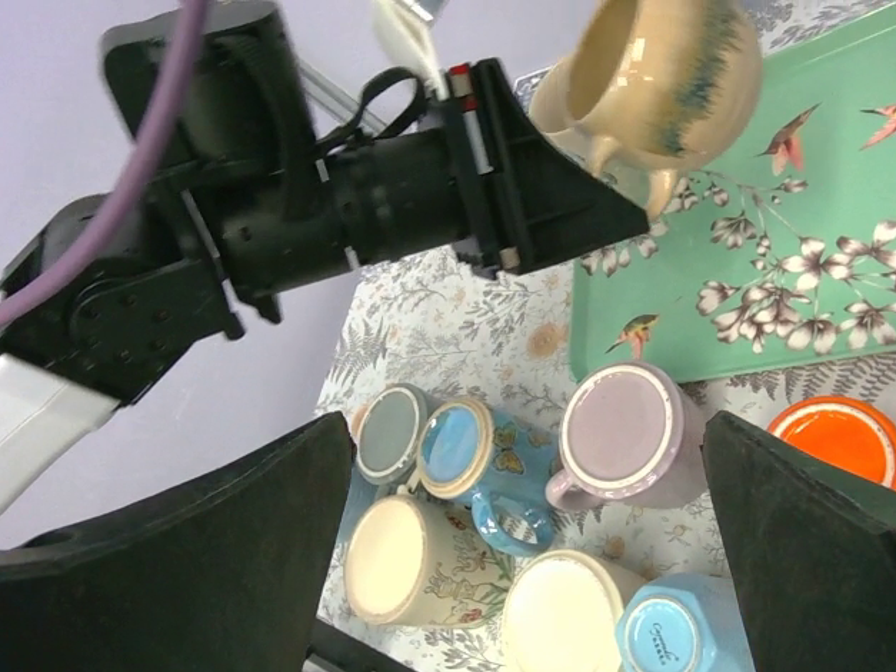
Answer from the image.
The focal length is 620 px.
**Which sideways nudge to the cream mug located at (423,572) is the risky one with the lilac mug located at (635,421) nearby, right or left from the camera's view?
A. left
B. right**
B. right

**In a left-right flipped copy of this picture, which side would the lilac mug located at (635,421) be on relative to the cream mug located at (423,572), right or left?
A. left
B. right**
A. left

